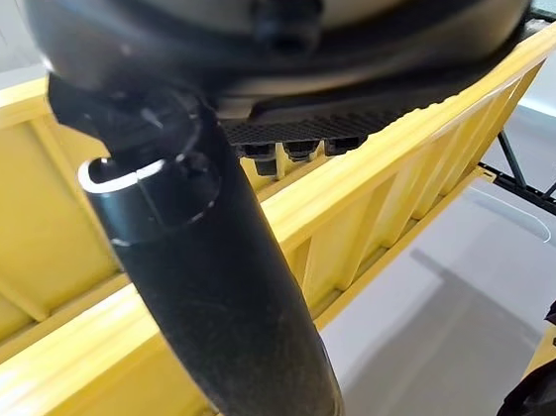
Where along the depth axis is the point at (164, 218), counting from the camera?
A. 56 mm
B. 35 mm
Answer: A
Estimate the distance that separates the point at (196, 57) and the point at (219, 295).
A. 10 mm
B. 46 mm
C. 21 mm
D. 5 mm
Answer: B
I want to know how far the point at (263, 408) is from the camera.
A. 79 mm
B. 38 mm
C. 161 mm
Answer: A
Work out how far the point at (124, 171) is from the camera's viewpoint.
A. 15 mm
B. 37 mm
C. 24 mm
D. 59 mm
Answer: D
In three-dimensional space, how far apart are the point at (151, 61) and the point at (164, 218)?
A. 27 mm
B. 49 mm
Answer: A
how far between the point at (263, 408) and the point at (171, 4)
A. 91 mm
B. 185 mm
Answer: A
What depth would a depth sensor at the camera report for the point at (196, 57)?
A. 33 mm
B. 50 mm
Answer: B
